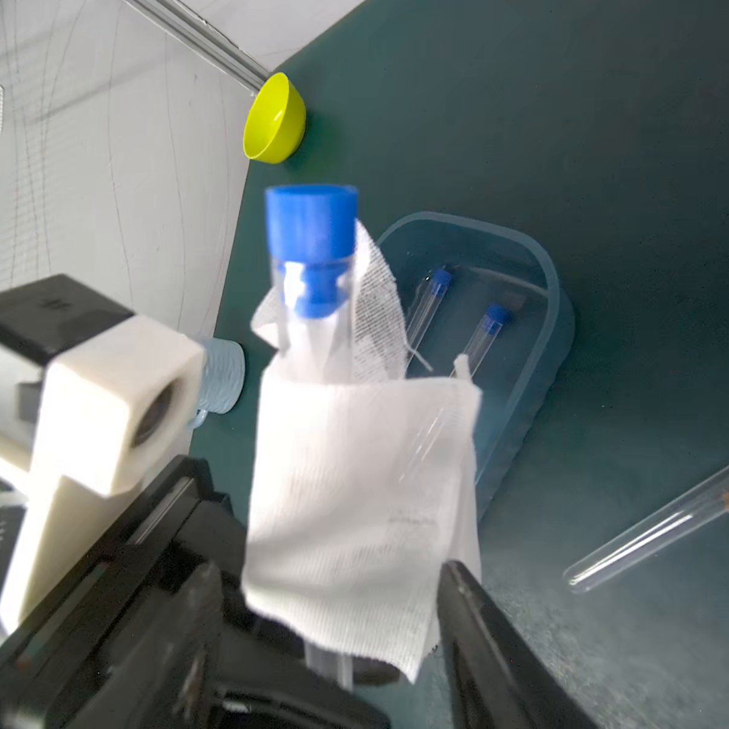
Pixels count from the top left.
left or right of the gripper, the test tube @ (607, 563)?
Right
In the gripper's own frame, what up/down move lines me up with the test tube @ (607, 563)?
Down by 11.9 cm
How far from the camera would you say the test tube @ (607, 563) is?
23.8 cm
